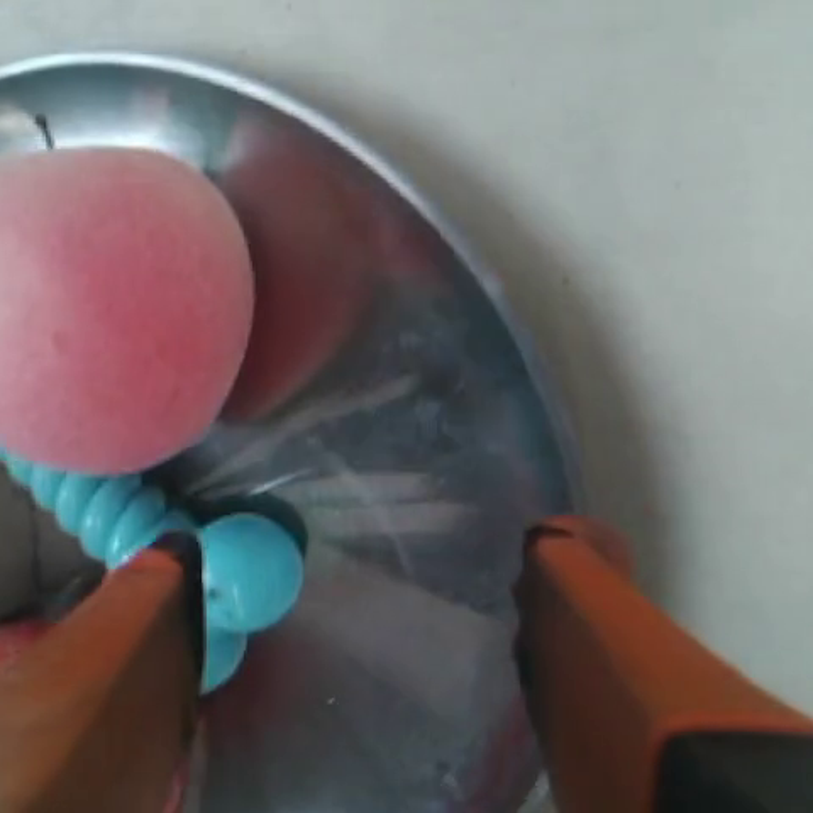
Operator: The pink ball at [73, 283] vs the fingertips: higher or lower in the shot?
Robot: Higher
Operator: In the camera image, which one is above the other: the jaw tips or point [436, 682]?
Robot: The jaw tips
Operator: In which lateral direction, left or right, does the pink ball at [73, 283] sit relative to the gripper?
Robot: Left
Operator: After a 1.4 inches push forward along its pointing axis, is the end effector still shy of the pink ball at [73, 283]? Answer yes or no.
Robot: Yes
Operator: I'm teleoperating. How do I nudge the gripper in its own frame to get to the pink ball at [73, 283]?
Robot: Left 2.2 inches, then up 1.2 inches, then forward 2.3 inches
